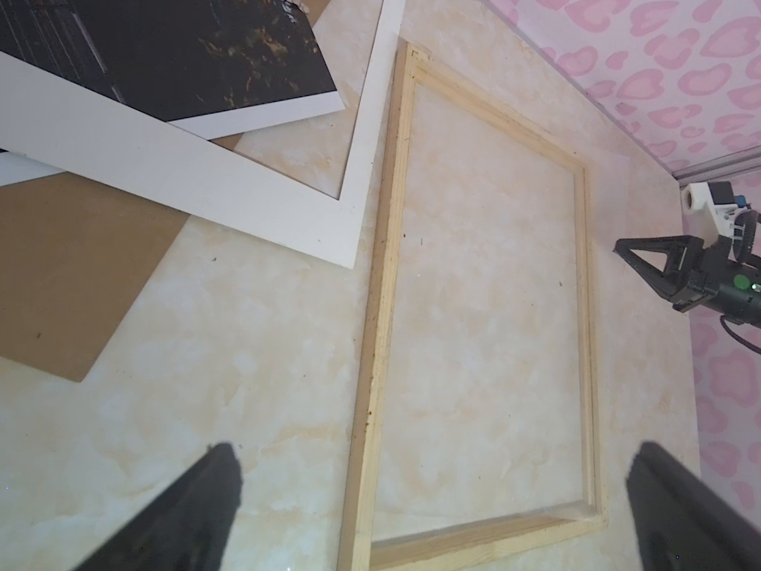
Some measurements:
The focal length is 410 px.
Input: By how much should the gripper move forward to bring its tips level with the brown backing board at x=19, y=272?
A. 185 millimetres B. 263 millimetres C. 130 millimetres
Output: C
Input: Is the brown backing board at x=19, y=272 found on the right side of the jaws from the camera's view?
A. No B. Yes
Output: A
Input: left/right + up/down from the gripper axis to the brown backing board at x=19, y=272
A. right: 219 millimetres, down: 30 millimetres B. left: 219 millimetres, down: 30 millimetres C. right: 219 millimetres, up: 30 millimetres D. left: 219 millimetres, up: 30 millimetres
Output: B
